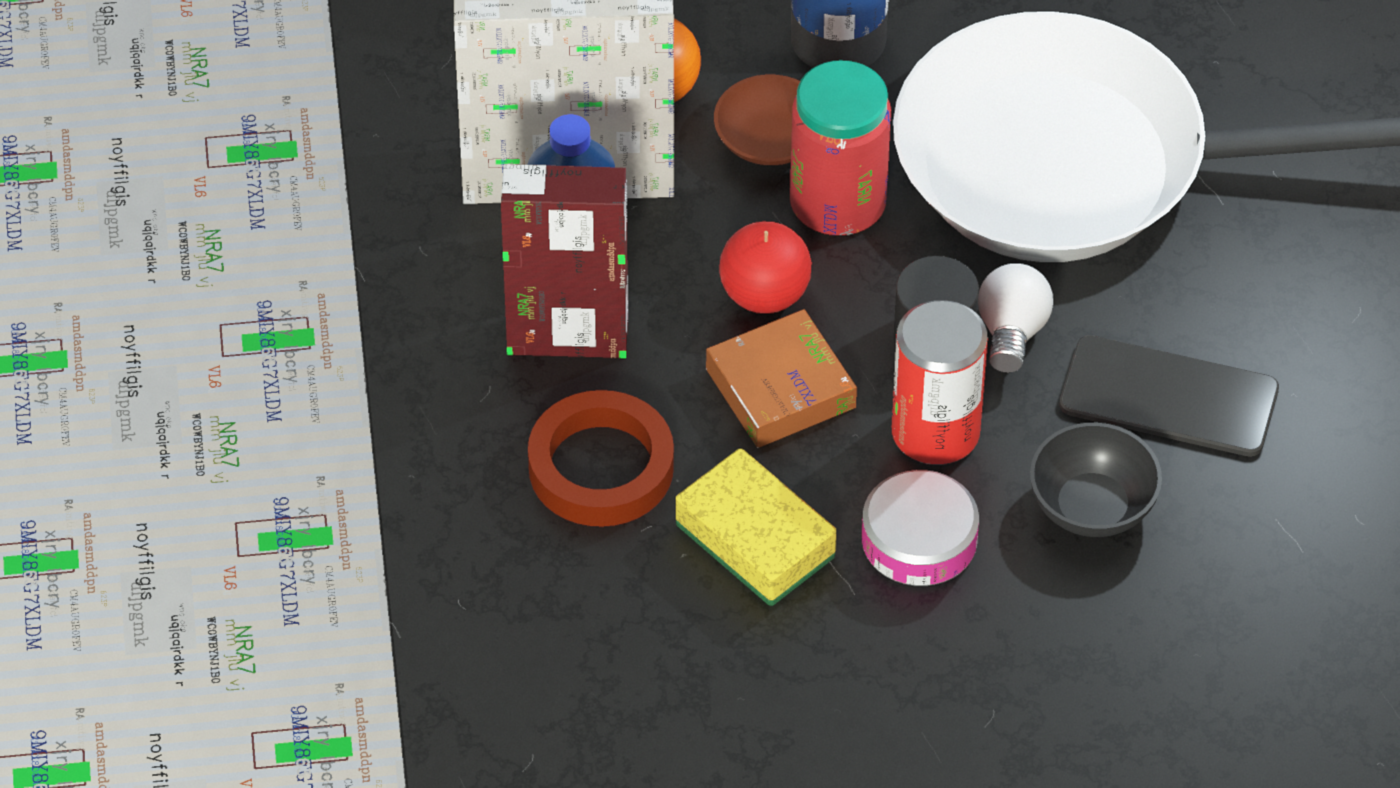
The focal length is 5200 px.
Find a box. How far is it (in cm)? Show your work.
Position in the image: (565, 260)
Endpoints: (503, 261), (626, 261)
Span in pixels = 626 − 503 = 123 px
Real span ≈ 9.1 cm
Depth = focal length × real span ÷ span in pixels = 5200 × 9.1 ÷ 123 = 384.7 cm
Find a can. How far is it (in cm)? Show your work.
Position in the image: (920, 527)
Endpoints: (862, 528), (977, 528)
Span in pixels = 977 − 862 = 115 px
Real span ≈ 8.4 cm
Depth = focal length × real span ÷ span in pixels = 5200 × 8.4 ÷ 115 = 379.8 cm
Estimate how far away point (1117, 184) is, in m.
4.03
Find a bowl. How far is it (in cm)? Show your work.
Position in the image: (1095, 479)
Endpoints: (1031, 480), (1161, 480)
Span in pixels = 1161 − 1031 = 130 px
Real span ≈ 9.6 cm
Depth = focal length × real span ÷ span in pixels = 5200 × 9.6 ÷ 130 = 384.0 cm
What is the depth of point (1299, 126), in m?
4.00
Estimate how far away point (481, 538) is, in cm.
383.0
